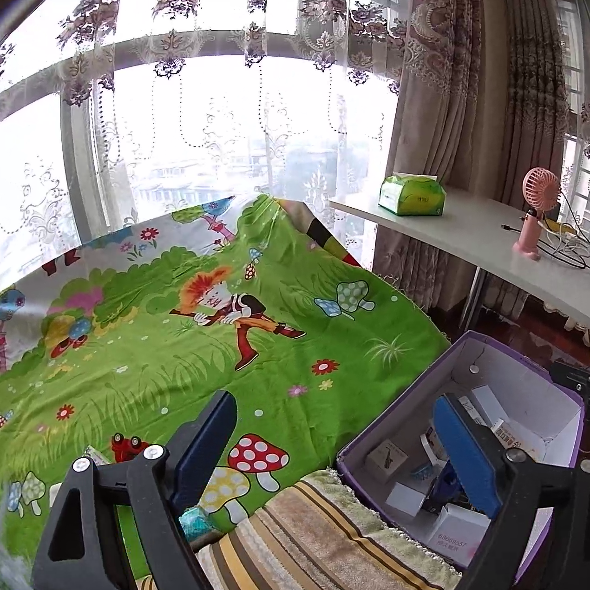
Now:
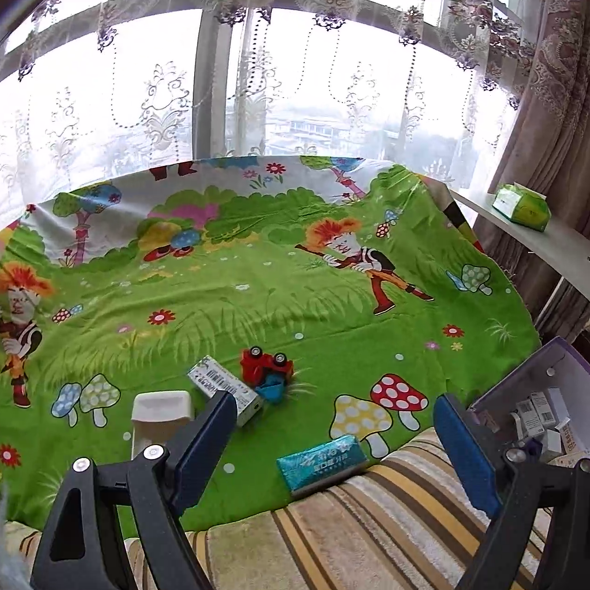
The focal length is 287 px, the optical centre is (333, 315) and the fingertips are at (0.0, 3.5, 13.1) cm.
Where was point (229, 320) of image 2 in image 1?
[111, 405]
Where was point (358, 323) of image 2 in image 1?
[218, 384]
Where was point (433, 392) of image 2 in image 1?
[295, 446]
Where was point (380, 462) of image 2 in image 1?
[233, 528]
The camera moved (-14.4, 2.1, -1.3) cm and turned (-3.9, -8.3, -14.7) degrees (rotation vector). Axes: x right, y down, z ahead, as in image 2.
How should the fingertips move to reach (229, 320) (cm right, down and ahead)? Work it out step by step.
In image 1: (111, 405)
Lens distortion: too large to triangulate
Estimated depth ~ 34.9 cm
Right of the camera ~ -13.3 cm
Down from the camera ~ 0.6 cm
From the fingertips = (right, down, depth) - fingertips = (-13.3, 0.6, 34.9) - (0.0, 3.5, 13.1) = (-13.3, -2.9, 21.8) cm
Between the fingers? no
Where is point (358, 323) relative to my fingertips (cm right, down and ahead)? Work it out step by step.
In image 1: (218, 384)
Lens distortion: too large to triangulate
Estimated depth ~ 37.7 cm
Right of the camera = (x - centre x) * depth / focal length = (358 - 333) * 37.7 / 287 = 3.3 cm
Down from the camera = (y - centre y) * depth / focal length = (323 - 315) * 37.7 / 287 = 1.1 cm
From the fingertips = (right, down, depth) - fingertips = (3.3, 1.1, 37.7) - (0.0, 3.5, 13.1) = (3.3, -2.4, 24.6) cm
Between the fingers? no
